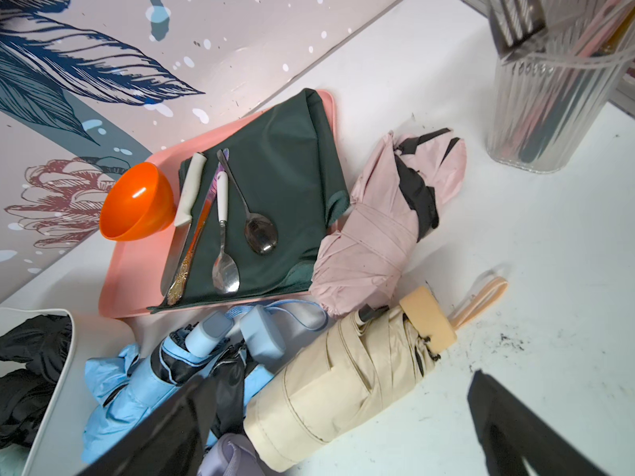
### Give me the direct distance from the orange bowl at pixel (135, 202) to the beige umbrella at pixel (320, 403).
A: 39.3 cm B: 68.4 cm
A

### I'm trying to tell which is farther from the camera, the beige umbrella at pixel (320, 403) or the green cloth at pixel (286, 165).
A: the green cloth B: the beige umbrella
A

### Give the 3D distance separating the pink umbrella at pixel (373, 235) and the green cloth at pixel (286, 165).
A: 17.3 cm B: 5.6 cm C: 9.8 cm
A

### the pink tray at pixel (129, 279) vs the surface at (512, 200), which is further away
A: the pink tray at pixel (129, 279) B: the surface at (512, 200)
A

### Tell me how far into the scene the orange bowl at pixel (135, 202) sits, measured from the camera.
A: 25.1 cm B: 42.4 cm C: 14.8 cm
B

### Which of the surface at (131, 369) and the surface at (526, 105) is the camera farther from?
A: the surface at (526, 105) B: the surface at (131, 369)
B

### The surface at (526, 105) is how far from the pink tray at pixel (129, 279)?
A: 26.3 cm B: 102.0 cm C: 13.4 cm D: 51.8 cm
D

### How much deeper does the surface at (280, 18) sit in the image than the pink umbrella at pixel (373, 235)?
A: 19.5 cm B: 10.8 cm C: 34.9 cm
A

